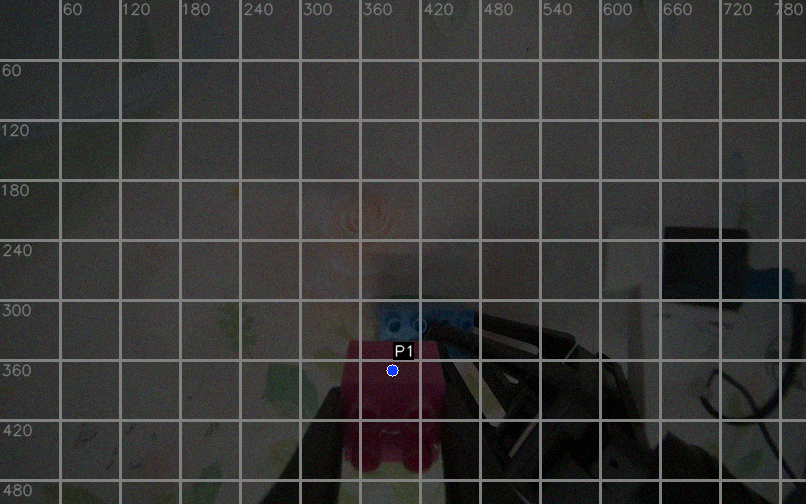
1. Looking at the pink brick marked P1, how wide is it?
3.0 cm
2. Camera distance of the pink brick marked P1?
8.9 cm
